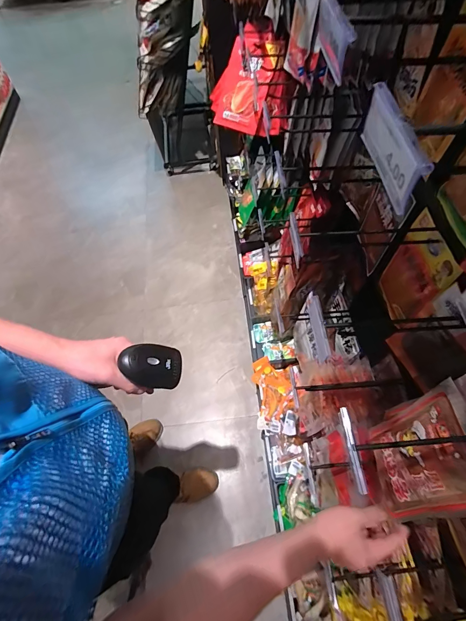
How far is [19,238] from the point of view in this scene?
206.4 cm

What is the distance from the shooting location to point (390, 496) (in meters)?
0.601

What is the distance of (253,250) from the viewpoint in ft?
5.220

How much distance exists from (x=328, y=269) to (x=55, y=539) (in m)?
1.003

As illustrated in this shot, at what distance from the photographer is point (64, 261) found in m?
1.930

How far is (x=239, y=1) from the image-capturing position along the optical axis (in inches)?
41.23

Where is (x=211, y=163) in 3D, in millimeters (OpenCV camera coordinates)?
(-153, -1035, 2185)

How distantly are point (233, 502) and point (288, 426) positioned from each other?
15.72 inches

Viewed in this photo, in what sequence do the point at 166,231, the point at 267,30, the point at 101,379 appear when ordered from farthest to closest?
the point at 166,231
the point at 267,30
the point at 101,379

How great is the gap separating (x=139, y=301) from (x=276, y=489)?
1.139m

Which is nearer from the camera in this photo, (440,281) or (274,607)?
(440,281)

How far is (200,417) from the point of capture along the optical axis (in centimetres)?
141.5

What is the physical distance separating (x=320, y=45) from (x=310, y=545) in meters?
0.966

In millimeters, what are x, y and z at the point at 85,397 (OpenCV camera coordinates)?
(-186, 110, 393)

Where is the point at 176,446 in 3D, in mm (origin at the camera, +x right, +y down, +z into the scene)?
(-244, 584, 1336)

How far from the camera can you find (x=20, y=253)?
198.7 centimetres

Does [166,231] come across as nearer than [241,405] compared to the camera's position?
No

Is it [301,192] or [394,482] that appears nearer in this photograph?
[394,482]

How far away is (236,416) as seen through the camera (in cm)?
138.6

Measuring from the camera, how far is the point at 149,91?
5.925 ft

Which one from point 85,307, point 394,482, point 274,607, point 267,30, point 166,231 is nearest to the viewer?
point 394,482

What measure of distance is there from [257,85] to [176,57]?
3.323 ft

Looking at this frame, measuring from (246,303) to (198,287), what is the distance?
1.258ft
